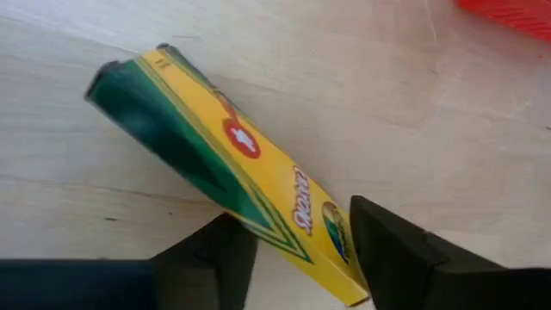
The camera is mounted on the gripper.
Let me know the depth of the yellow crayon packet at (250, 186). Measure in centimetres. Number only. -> 7.2
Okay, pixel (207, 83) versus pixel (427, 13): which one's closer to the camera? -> pixel (207, 83)
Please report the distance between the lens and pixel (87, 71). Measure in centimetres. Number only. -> 8.7
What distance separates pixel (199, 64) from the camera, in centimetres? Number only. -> 9.7
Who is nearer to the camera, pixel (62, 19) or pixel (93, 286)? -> pixel (93, 286)
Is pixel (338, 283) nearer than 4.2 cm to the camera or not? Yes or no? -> No.
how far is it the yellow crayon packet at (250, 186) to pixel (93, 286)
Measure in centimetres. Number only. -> 4.1
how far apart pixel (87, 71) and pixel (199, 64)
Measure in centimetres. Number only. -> 3.5
